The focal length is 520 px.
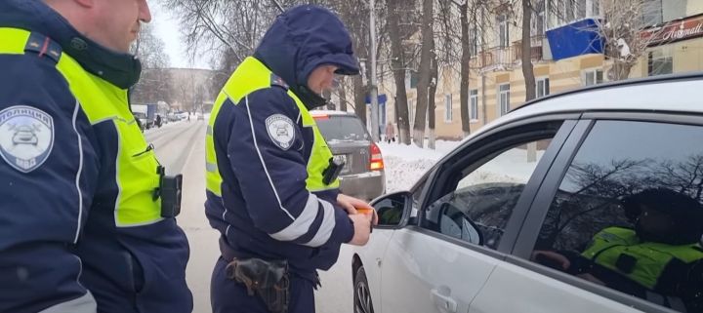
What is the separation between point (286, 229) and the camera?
179cm

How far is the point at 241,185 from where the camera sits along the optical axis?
5.87 ft

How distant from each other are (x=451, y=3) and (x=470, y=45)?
3.23 metres

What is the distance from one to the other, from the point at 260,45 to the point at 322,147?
0.49 meters

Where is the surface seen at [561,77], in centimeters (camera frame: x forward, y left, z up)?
(2009, -806, 303)

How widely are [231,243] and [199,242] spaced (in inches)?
186

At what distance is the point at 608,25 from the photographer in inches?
523

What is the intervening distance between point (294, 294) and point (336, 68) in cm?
92

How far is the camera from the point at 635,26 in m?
13.2

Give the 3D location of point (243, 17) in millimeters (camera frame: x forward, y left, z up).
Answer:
(25625, 5267, 6816)

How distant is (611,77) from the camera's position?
1471cm

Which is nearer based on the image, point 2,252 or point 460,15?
point 2,252

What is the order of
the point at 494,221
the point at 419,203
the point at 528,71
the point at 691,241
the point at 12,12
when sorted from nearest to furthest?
the point at 12,12, the point at 691,241, the point at 494,221, the point at 419,203, the point at 528,71

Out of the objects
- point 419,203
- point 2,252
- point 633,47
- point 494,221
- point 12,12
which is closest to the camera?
point 2,252

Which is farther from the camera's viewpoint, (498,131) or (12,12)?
(498,131)

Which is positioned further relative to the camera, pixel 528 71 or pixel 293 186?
pixel 528 71

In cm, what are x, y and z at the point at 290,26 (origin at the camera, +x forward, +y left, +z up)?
(203, 24, 50)

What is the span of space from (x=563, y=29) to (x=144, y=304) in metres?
17.9

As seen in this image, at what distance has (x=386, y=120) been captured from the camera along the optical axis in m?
39.9

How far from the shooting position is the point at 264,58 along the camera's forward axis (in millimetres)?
2066

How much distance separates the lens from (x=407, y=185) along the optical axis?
10.4 metres

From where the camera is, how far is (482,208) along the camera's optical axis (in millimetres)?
2355

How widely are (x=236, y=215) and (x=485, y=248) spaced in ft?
3.12
